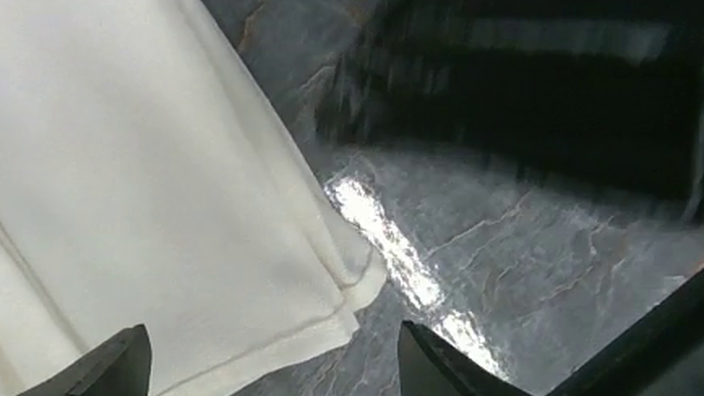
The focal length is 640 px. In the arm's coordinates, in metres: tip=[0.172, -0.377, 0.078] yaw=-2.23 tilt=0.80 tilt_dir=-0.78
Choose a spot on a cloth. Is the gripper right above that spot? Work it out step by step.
Cloth: pixel (20, 154)
Going straight down, the gripper lands at: (252, 302)
Offset right in the image ~ -0.074 m
Offset up in the image ~ 0.049 m
Image right, in the arm's axes = (cos(yaw), sin(yaw)) = (cos(-2.23), sin(-2.23)) = (-0.612, -0.790)
Image up, in the arm's axes = (-sin(yaw), cos(yaw)) = (0.790, -0.612)
Move = offset right * image right + offset up * image up = -0.074 * (-0.612, -0.790) + 0.049 * (0.790, -0.612) = (0.084, 0.028) m
Goal = tip + move = (0.172, -0.377) + (0.084, 0.028) = (0.256, -0.349) m
Length of the move = sqrt(0.084**2 + 0.028**2) = 0.089 m
Lined up (within 0.02 m)? 0.089 >= 0.02, so no
